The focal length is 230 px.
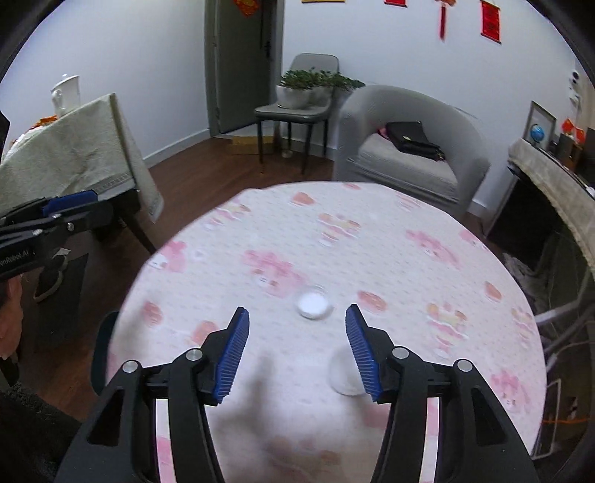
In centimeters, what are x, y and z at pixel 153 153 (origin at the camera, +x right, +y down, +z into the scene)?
(-126.1, -85.4, 158.9)

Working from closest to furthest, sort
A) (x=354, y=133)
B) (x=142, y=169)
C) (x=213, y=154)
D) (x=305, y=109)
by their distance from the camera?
(x=142, y=169) < (x=354, y=133) < (x=305, y=109) < (x=213, y=154)

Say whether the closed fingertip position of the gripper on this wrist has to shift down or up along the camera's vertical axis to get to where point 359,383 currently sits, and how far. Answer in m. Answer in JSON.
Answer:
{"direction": "down", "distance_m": 0.063}

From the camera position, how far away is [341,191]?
0.326 metres

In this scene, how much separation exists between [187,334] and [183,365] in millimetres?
121

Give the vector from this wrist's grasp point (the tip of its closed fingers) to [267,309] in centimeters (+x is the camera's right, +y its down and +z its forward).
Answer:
(-2.6, 1.4, 6.0)

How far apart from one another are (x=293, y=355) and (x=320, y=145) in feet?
5.576

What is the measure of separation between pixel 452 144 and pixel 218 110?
2.123 meters

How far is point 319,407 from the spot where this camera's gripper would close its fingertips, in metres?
0.075

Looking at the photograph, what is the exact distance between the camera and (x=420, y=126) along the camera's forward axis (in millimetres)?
1043

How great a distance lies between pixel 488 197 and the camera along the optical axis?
1.147 meters

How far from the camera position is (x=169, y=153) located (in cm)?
173.0

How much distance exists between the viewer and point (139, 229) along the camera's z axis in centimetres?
68.7

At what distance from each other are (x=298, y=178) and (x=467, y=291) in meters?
1.329

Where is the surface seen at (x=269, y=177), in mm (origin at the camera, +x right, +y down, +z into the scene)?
(-174, -474, 1414)

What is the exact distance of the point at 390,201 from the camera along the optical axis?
0.317m

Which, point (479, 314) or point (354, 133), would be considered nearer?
point (479, 314)

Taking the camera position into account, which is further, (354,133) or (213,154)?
(213,154)

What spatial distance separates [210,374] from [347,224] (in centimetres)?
23.9

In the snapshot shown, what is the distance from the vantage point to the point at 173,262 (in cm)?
21.9

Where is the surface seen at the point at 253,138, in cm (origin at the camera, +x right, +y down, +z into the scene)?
(-35.7, -92.3, 170.2)

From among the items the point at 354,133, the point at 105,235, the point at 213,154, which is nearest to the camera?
the point at 354,133

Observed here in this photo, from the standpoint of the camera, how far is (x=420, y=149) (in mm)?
918

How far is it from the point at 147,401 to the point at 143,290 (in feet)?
0.576

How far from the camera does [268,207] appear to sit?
0.950 ft

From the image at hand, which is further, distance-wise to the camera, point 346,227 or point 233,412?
point 346,227

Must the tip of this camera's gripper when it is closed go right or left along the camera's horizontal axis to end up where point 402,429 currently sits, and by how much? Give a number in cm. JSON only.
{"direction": "right", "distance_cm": 2.4}
